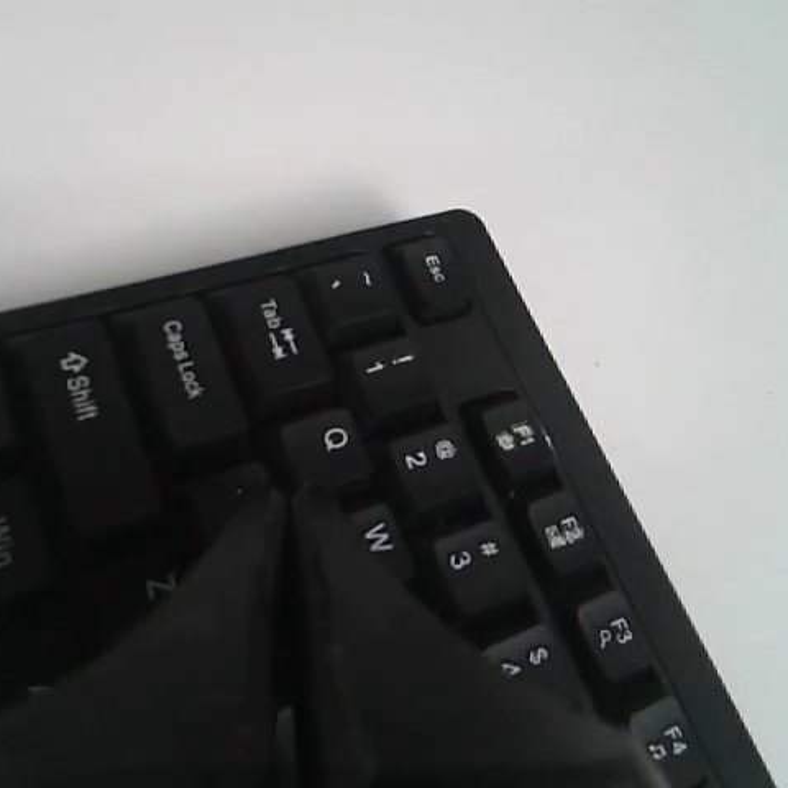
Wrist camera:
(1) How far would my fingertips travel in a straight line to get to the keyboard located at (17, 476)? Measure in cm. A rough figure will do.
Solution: I estimate 5 centimeters.
